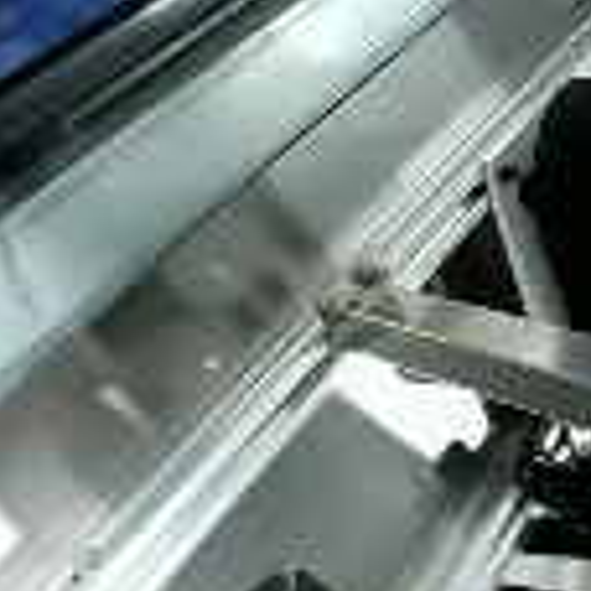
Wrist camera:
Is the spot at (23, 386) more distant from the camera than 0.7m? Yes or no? no
